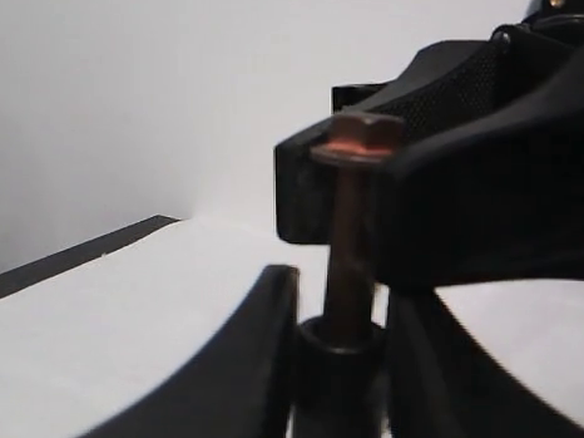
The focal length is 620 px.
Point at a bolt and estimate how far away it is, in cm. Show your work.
Location: (362, 139)
Opposite edges: (325, 341), (361, 113)
Size in the image = sqrt((361 - 325)^2 + (341 - 113)^2) = 231 px
True size ≈ 4.1 cm
Depth = focal length * true size / size in the image = 620 * 4.1 / 231 = 11.0 cm
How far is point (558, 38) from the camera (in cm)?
16.8
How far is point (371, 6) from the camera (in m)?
0.73
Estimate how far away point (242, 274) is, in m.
0.71
